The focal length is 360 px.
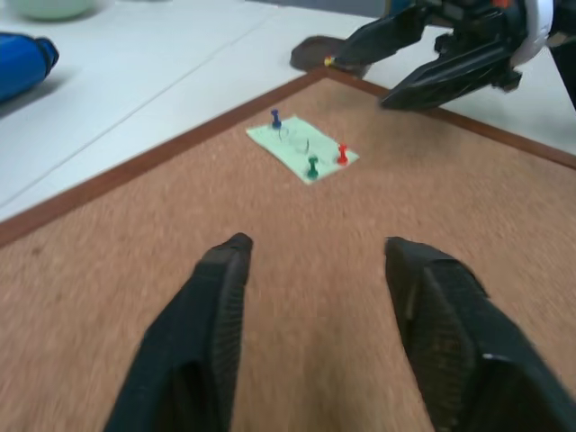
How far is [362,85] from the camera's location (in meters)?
0.352

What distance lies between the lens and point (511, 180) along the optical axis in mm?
252

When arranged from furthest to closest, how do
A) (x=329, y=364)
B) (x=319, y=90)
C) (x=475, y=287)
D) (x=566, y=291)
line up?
(x=319, y=90), (x=566, y=291), (x=329, y=364), (x=475, y=287)

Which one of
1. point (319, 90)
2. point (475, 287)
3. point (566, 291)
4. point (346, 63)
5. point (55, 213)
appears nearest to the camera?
point (475, 287)

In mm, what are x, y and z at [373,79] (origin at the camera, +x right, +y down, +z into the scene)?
(95, -153, 390)

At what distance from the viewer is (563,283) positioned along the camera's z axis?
7.36 inches

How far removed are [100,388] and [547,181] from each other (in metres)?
0.303

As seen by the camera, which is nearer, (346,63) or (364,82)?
(346,63)

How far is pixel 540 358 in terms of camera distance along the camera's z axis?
0.199 ft

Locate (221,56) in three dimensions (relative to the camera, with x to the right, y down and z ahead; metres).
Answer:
(-0.080, -0.198, 0.430)

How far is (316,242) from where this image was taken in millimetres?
202

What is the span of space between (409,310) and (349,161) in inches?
7.48

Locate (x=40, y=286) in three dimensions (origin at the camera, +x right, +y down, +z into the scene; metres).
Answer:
(-0.124, 0.035, 0.177)

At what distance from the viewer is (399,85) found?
0.227 meters

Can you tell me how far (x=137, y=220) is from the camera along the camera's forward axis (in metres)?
0.211

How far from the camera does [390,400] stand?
0.142 metres

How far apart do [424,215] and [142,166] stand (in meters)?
0.192

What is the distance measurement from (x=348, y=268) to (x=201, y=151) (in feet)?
0.473

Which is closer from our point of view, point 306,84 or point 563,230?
point 563,230

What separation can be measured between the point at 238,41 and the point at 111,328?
42.1 centimetres

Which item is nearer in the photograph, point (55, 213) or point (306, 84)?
point (55, 213)

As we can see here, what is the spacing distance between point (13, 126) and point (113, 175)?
0.468ft

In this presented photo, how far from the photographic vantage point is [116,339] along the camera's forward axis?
15.8 centimetres
